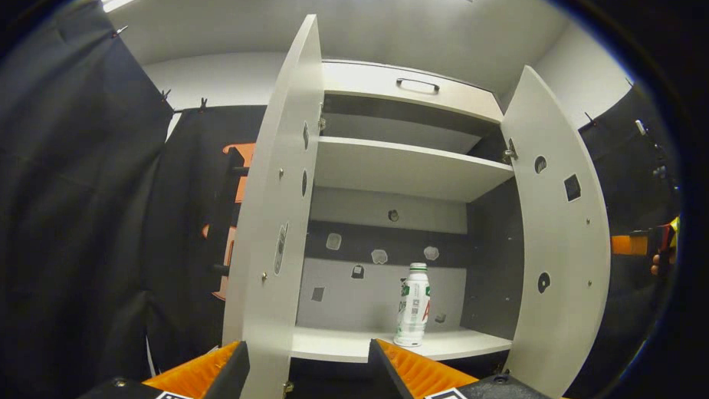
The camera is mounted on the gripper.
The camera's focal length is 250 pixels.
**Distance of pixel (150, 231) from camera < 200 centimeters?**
yes

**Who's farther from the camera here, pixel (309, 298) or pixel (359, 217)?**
pixel (359, 217)

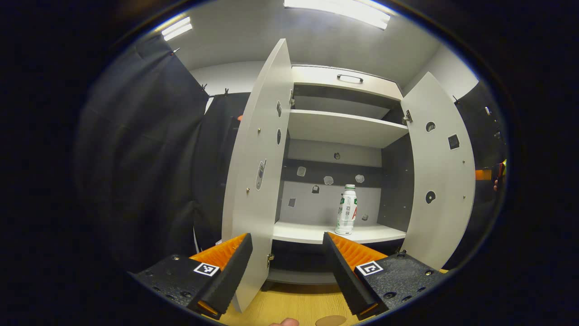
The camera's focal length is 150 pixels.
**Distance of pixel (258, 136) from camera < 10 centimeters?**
no

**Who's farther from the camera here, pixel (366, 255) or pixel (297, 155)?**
pixel (297, 155)

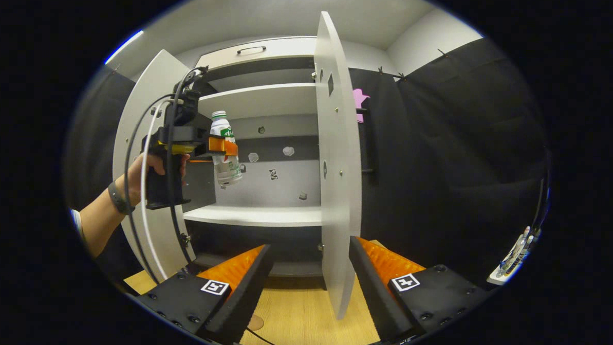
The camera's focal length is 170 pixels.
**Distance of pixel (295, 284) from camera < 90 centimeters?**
yes

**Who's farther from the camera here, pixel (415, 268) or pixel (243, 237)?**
pixel (243, 237)

